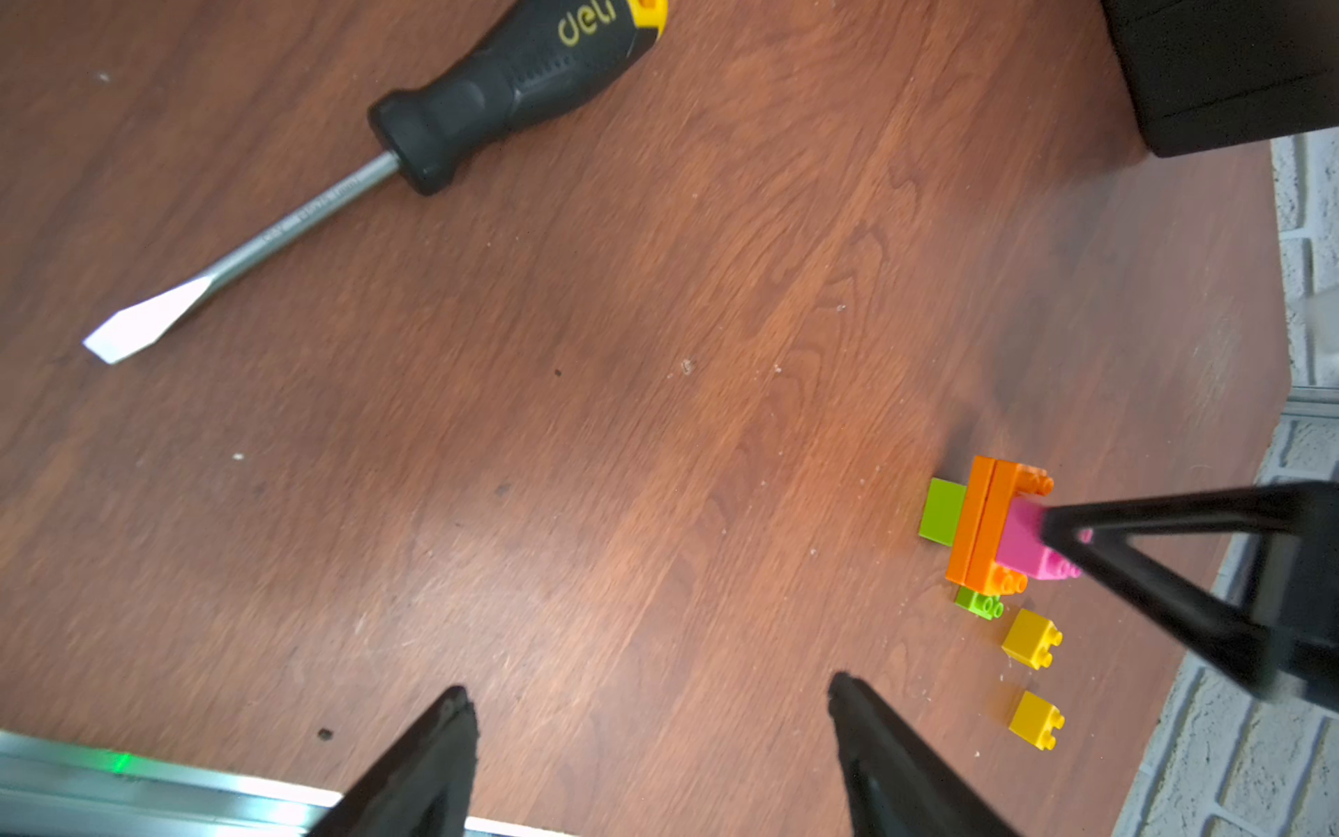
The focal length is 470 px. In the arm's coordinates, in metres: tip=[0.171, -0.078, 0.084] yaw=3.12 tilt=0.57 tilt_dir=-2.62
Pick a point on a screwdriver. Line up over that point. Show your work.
Screwdriver: pixel (506, 80)
Where the gripper would land: (548, 539)
Error right in the picture ≈ -0.011 m
Error up in the picture ≈ 0.127 m
Picture right, in the arm's axes = (cos(yaw), sin(yaw)) = (cos(3.12), sin(3.12)) = (-1.000, 0.022)
Picture up, in the arm's axes = (-sin(yaw), cos(yaw)) = (-0.022, -1.000)
Move = error right · picture right + error up · picture up = -0.011 · (-1.000, 0.022) + 0.127 · (-0.022, -1.000) = (0.008, -0.127) m
Goal = tip + move = (0.171, -0.078) + (0.008, -0.127) = (0.179, -0.205) m
Length of the move = √(0.008² + (-0.127)²) = 0.127 m
Lined up to begin with (within 0.02 m)? 0.127 ≥ 0.02, so no
